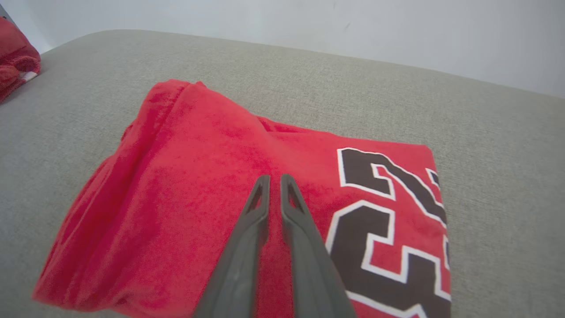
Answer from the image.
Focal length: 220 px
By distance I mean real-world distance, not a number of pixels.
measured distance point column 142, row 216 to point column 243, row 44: 336 mm.
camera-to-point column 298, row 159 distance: 136 mm.
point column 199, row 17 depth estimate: 540 mm.
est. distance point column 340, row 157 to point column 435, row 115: 154 mm.
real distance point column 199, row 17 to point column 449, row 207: 663 mm.
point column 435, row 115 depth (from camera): 220 mm.
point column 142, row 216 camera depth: 122 mm.
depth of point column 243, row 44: 356 mm.
